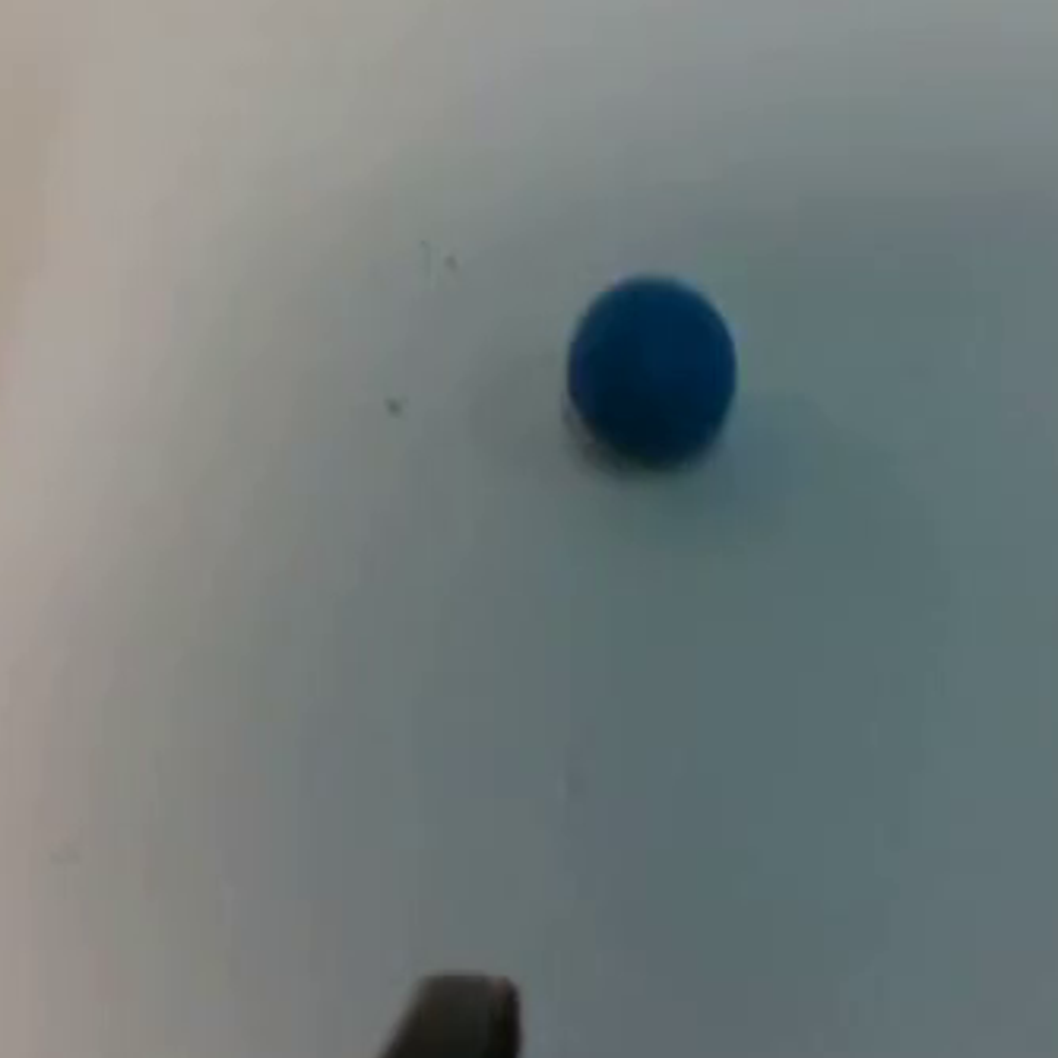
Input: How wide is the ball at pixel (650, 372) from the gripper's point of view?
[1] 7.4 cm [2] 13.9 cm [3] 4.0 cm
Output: [3] 4.0 cm
